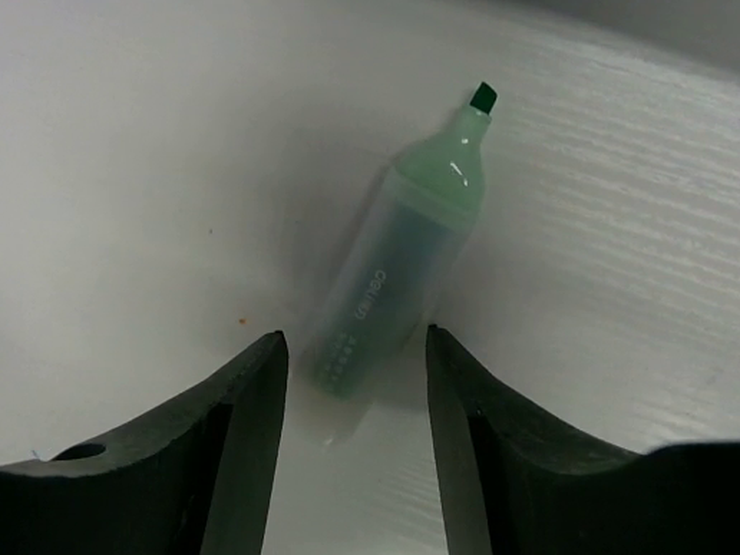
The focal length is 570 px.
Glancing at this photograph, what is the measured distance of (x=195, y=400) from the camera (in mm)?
97

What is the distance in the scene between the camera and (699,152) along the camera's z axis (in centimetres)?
12.4

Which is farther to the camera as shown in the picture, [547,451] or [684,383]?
[684,383]

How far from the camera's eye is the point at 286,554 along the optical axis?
0.18 meters

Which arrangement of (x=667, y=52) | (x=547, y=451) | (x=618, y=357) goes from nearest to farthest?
(x=547, y=451) < (x=667, y=52) < (x=618, y=357)

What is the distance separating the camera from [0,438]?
0.20 meters

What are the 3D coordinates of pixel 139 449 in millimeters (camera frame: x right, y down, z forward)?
(-31, 23, 76)

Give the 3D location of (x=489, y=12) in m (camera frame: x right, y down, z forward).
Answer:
(0.027, -0.059, 0.125)

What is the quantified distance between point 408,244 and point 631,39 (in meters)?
0.07

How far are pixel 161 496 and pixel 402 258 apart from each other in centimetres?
8.9

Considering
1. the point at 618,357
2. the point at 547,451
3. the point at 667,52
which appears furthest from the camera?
the point at 618,357

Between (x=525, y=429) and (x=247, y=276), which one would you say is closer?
(x=525, y=429)

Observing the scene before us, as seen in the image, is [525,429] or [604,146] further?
[604,146]

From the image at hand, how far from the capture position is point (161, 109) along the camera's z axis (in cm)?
14.9

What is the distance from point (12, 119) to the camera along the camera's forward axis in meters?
0.16

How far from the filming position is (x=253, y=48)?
13.9 centimetres

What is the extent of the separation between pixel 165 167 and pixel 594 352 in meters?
0.12

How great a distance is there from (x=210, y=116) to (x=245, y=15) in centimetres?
2.7

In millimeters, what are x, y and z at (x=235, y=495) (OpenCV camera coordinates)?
(-23, 38, 99)

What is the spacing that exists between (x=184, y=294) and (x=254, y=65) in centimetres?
6.7

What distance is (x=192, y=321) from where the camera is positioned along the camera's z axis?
0.541ft

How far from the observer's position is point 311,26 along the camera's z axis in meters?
0.14

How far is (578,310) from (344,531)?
0.320ft
